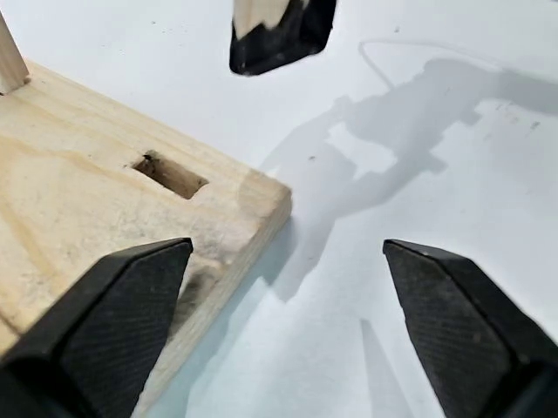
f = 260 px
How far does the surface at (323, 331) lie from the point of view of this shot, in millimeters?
about 120 mm
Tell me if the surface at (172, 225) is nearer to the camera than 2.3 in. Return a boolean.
false
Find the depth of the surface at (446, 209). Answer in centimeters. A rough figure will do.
about 16 cm
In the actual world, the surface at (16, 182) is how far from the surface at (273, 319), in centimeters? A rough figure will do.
about 13 cm
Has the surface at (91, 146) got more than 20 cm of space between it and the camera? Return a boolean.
false
